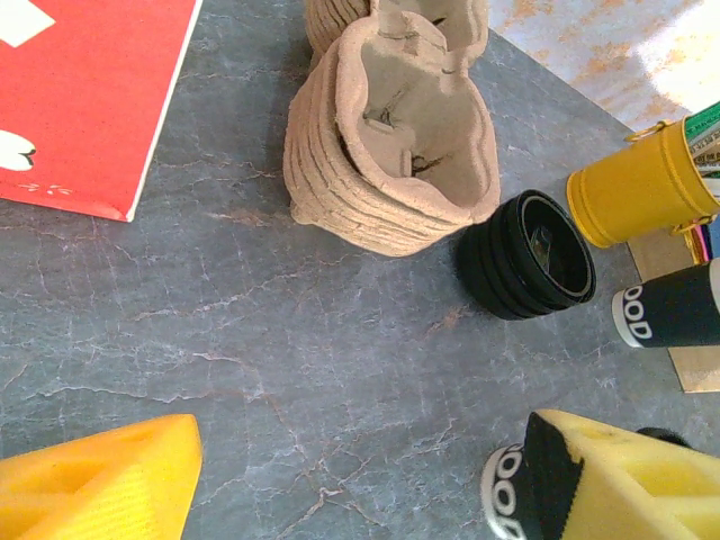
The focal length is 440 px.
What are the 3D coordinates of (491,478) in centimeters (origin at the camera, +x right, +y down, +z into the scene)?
(9.3, 14.2, 30.0)

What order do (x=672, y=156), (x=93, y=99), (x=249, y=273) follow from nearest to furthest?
(x=93, y=99) < (x=249, y=273) < (x=672, y=156)

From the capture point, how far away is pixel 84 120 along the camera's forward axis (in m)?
0.144

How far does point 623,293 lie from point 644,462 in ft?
1.500

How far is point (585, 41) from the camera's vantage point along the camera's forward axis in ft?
1.744

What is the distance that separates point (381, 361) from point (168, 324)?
13.3cm

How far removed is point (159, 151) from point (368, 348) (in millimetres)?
170

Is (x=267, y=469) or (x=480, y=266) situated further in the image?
(x=480, y=266)

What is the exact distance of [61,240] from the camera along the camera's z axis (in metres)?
0.208

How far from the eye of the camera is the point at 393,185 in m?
0.197

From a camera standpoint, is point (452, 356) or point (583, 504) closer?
point (583, 504)

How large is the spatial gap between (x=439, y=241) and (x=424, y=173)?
0.092 meters

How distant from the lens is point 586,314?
433 millimetres

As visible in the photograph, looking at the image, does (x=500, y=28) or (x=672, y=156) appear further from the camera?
(x=500, y=28)

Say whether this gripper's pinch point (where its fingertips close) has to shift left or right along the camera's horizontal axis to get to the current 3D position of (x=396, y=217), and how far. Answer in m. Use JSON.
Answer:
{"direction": "right", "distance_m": 0.020}

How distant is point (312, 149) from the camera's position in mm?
210

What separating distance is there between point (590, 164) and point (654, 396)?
0.837ft

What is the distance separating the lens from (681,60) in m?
0.557

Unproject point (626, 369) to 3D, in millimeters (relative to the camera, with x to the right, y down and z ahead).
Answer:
(276, 100, 446)

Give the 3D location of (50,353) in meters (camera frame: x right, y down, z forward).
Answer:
(-0.134, 0.037, 0.193)

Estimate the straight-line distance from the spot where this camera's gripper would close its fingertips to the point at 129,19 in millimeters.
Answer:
114

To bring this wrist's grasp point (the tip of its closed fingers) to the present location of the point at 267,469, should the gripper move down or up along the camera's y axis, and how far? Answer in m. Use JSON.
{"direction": "down", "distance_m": 0.069}

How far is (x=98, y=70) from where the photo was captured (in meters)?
0.123

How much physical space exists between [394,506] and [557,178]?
0.374 meters

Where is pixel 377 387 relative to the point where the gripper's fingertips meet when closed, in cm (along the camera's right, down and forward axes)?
(1.3, 3.9, 18.7)

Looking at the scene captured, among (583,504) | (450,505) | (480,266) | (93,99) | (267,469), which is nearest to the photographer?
(583,504)

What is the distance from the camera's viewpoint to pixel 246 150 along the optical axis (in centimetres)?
27.6
